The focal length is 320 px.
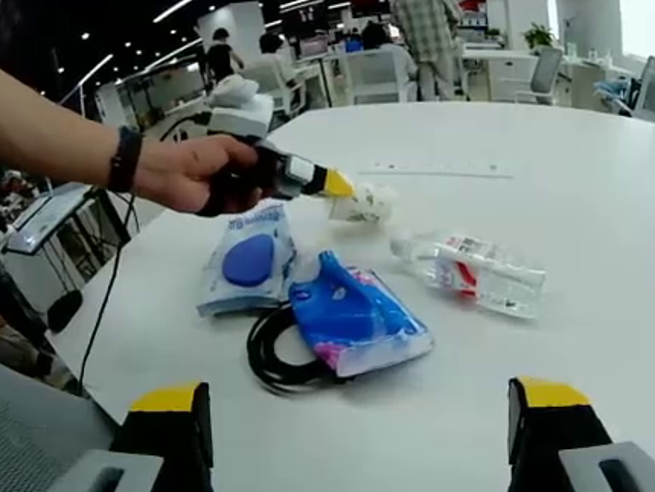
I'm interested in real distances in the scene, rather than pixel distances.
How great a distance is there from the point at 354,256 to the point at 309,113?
3.065 ft

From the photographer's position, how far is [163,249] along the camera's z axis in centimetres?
54.4

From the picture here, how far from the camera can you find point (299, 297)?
12.49 inches

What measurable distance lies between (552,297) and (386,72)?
8.111 ft

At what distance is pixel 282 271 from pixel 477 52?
3.018 metres

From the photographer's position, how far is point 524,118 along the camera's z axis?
2.410ft

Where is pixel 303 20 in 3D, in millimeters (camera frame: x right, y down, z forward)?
(-320, -2495, 2954)

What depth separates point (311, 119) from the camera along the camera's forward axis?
108.3cm

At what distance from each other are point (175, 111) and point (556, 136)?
565.4 cm

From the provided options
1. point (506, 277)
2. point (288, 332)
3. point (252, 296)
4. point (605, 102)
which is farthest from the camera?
point (605, 102)

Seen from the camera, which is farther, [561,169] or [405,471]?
[561,169]

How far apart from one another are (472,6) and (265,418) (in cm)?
669.1

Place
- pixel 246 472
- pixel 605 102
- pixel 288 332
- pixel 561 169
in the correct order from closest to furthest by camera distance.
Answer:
pixel 246 472
pixel 288 332
pixel 561 169
pixel 605 102

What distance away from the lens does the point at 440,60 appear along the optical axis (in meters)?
2.123

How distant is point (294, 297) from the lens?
1.049 ft

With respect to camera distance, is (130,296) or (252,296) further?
(130,296)

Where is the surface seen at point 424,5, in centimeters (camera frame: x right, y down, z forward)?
(68.4, -184.0, 187.5)

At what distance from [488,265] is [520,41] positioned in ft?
18.285

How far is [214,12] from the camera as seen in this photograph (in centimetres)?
460.7

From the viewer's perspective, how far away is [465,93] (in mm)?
2466

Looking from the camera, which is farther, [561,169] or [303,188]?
[561,169]

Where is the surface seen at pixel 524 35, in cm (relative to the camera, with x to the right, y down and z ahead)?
(196.9, -220.4, 234.6)

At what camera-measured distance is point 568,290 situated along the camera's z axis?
270mm
